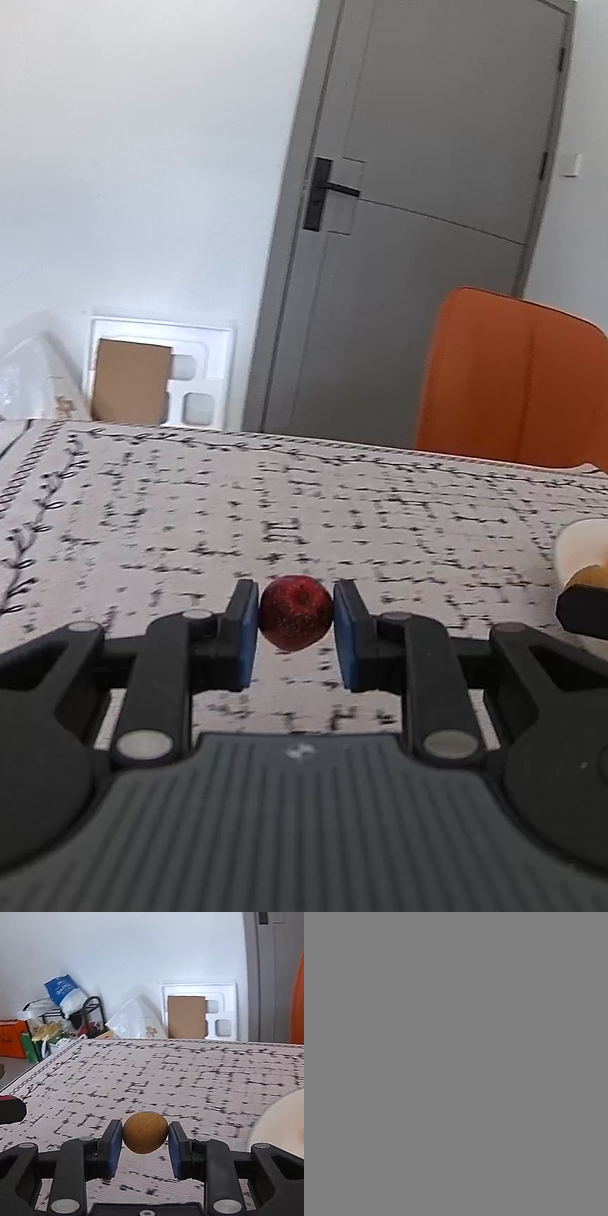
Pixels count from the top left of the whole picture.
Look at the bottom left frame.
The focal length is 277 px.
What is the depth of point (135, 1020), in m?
1.654
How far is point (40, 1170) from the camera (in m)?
0.083
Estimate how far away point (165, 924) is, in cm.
151.9
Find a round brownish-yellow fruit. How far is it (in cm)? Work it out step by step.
Pixel: (145, 1136)
Edges: (145, 1112), (145, 1154)
Size in the image = 1154 - 1112 = 42 px
Actual size ≈ 2.0 cm
Distance = focal length × actual size / size in the image = 277 × 2.0 / 42 = 13.2 cm
